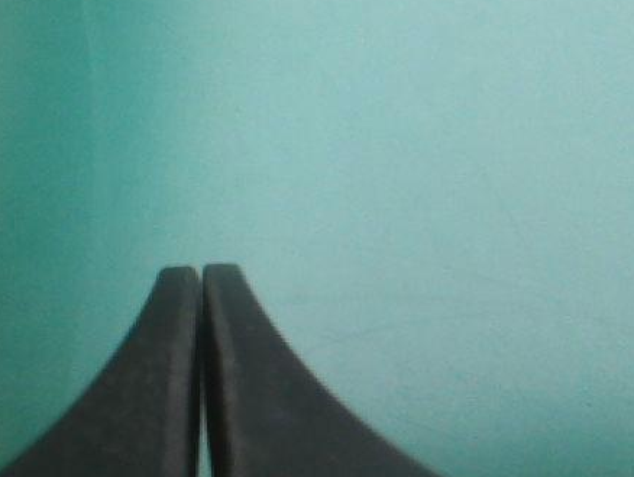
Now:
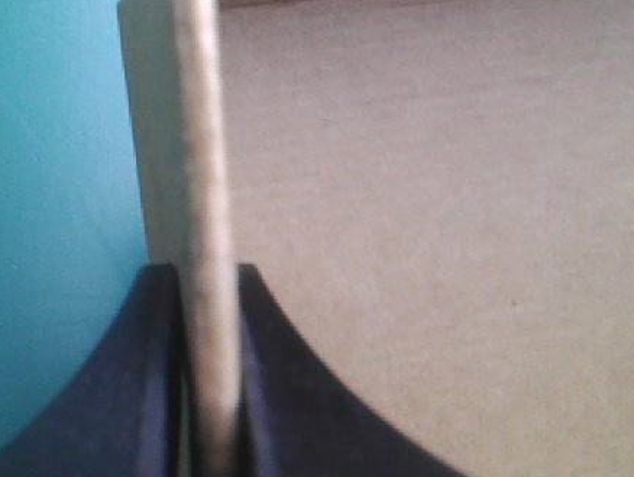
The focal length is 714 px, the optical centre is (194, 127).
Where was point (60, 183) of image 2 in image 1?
[512, 217]
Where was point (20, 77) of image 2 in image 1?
[479, 132]
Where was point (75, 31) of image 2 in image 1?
[517, 105]
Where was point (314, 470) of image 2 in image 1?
on the gripper
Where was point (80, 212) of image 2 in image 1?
[528, 242]
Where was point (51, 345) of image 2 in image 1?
[514, 336]
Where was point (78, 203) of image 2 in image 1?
[526, 236]
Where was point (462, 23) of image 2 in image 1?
out of view
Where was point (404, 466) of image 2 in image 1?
on the gripper
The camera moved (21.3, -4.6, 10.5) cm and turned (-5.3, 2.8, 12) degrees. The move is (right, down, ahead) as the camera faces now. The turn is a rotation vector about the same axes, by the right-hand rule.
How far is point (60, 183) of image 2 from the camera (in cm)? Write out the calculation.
Same point in image 1: (512, 217)
Lens distortion: small
With the camera's turn undone = (512, 217) rotated by (5.3, -2.8, -12) degrees = (475, 87)
Parallax in x = 475 − 60 = 415 px
Pixels from centre = 475 − 194 = 281 px
Depth = (focal length × move right − pixels from centre × move ahead) ÷ parallax = (714 × 21.3 − 281 × 10.5) ÷ 415 = (15208.2 − 2950.5) ÷ 415 = 12257.7 ÷ 415 = 29.5 cm
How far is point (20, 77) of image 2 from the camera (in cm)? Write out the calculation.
Same point in image 1: (479, 132)
Lens distortion: small
With the camera's turn undone = (479, 132) rotated by (5.3, -2.8, -12) degrees = (429, 12)
Parallax in x = 429 − 20 = 409 px
Pixels from centre = 429 − 194 = 235 px
Depth = (focal length × move right − pixels from centre × move ahead) ÷ parallax = (714 × 21.3 − 235 × 10.5) ÷ 409 = (15208.2 − 2467.5) ÷ 409 = 12740.7 ÷ 409 = 31.2 cm
